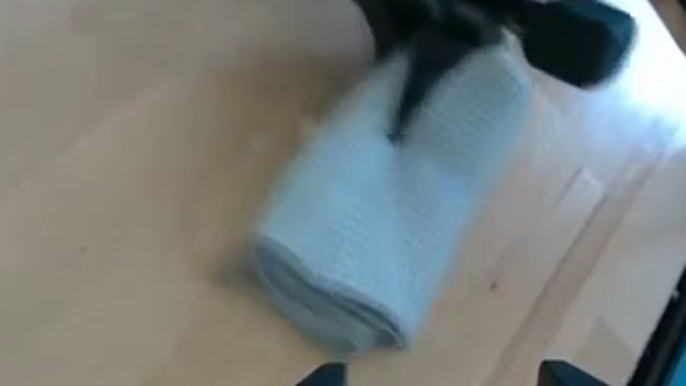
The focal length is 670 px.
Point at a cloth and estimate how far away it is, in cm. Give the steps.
Position in the image: (373, 209)
Opposite edges: (307, 336), (440, 79)
Apparent span = sqrt((440 - 307)^2 + (336 - 79)^2) = 289 px
True span: about 15.1 cm
Depth = focal length * true span / apparent span = 670 * 15.1 / 289 = 35.0 cm
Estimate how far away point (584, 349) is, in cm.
43.5
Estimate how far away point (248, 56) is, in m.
0.344
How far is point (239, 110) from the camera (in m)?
0.336
